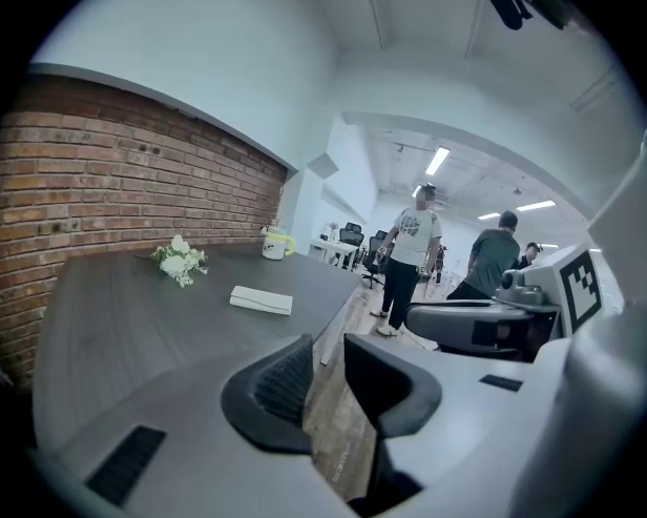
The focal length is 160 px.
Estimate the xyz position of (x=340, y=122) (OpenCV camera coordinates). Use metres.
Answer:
(0.162, -1.319, 1.245)

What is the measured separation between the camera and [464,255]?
422.2cm

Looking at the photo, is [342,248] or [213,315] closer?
[213,315]

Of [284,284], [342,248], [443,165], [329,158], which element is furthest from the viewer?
[443,165]

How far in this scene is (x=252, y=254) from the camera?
0.819 metres

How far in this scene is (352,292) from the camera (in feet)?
2.206

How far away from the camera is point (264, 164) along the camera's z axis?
1108 millimetres

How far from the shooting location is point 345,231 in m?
3.004

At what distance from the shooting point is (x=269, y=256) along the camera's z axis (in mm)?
815

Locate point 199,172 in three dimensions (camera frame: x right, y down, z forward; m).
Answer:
(-0.709, -0.490, 0.704)

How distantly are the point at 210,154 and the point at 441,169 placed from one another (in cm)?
470.2

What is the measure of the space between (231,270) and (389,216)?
541.4cm

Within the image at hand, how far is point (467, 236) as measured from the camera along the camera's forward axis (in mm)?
4169

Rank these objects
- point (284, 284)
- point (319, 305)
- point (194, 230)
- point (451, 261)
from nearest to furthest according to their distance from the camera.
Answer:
point (319, 305) < point (284, 284) < point (194, 230) < point (451, 261)

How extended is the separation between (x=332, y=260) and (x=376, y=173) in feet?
10.436

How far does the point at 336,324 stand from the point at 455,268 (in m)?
5.429

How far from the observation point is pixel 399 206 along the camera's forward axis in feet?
16.227

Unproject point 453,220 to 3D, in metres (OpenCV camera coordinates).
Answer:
(4.334, -1.308, 4.342)

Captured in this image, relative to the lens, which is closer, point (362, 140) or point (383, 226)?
point (362, 140)

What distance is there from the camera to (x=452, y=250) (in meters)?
4.397

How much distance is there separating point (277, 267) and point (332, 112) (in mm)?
1440

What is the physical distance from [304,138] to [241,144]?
0.602 m

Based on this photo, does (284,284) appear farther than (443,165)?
No
